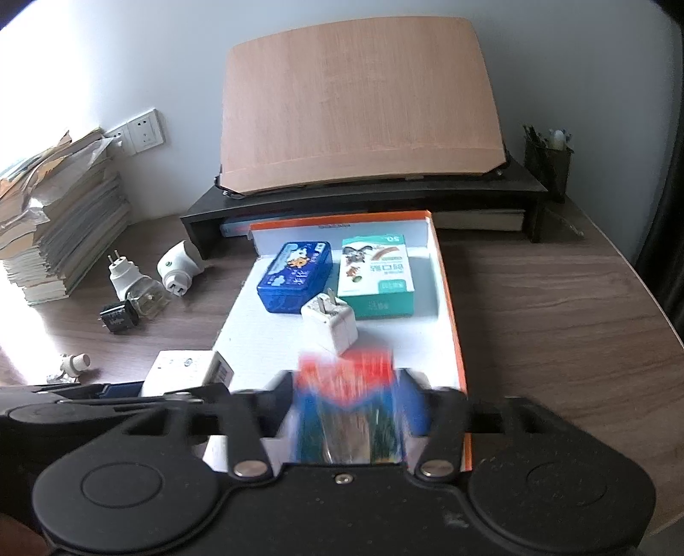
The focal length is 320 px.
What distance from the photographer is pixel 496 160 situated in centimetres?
33.6

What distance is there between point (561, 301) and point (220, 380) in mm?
331

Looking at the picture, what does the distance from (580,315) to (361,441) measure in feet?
0.93

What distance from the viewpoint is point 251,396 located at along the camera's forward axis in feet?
0.33

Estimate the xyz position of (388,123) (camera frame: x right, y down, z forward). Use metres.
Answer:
(0.056, -0.226, 0.364)

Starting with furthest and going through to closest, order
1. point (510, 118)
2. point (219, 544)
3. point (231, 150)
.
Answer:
1. point (510, 118)
2. point (231, 150)
3. point (219, 544)

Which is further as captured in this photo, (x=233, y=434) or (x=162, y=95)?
(x=162, y=95)

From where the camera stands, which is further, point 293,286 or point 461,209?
point 461,209

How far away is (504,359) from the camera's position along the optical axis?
9.81 inches

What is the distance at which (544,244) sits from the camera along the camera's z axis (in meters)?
0.36

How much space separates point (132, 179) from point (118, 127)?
134 millimetres

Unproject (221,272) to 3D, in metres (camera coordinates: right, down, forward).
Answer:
(-0.169, -0.037, 0.413)

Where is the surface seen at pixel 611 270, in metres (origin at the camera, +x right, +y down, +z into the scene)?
(0.345, -0.037, 0.305)

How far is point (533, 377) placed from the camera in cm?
23.0

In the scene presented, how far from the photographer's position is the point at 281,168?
0.38 m

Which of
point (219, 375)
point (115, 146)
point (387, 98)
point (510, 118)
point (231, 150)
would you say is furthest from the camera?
point (115, 146)

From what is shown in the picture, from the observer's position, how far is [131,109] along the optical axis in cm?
47.4

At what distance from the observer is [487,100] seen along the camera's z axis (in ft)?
1.11

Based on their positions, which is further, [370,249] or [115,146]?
[115,146]

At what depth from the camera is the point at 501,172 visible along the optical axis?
1.122 feet

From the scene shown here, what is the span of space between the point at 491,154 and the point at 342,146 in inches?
7.51

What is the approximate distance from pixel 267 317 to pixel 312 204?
14.5 centimetres

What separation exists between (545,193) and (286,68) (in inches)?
15.51
